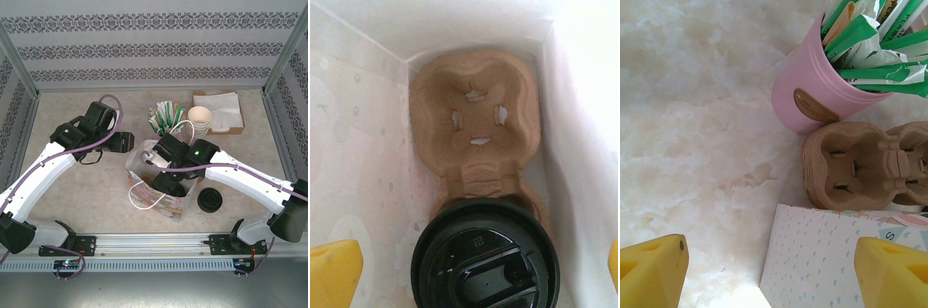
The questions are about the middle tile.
Q1. How far is the cup at [485, 257] in front of your fingers, counting only the gripper's forward direction? A rough figure will do. Reply in plain English.
A1. I'd say 3 cm.

Q2. wrist camera vertical offset from the tool axis to the cup at [485, 257]
A rough figure will do. Reply in plain English.
A2. That's 3 cm down, gripper frame.

